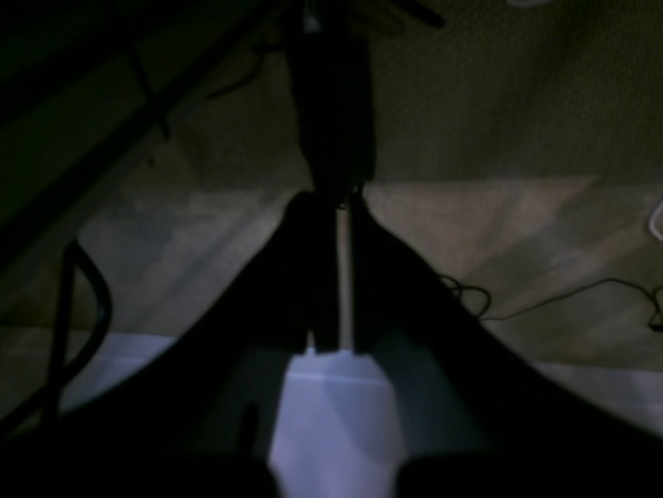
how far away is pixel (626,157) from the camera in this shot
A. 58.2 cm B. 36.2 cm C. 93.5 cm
A.
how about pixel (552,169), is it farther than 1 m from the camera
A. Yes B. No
B.
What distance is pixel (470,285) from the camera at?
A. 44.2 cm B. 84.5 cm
B.
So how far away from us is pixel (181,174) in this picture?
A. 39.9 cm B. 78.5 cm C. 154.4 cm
B.
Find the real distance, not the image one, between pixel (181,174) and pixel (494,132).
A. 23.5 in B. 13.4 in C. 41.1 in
A.
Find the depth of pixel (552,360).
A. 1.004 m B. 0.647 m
A.
